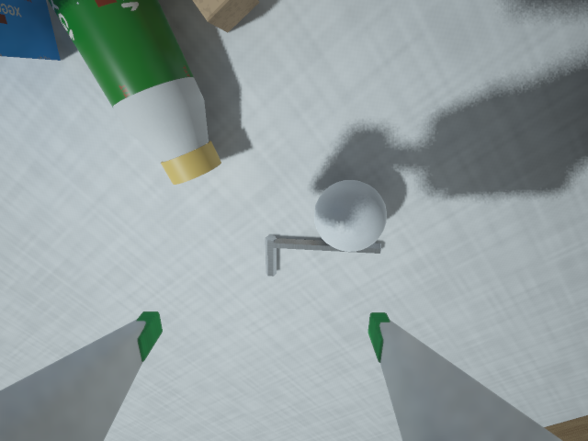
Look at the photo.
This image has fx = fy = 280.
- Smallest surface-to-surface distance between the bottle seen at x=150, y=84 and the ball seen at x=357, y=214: 6.0 cm
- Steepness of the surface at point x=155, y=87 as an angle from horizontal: 30°
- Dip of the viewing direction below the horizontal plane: 63°
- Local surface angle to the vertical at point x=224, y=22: 0°
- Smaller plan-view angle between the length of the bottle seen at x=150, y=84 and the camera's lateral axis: 70°
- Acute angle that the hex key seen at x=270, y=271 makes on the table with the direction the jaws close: 1°
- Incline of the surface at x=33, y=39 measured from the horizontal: 90°
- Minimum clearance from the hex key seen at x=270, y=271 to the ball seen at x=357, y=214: 1.2 cm
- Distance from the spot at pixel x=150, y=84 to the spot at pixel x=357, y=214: 11.5 cm
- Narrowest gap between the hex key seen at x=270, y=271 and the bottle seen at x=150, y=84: 6.2 cm
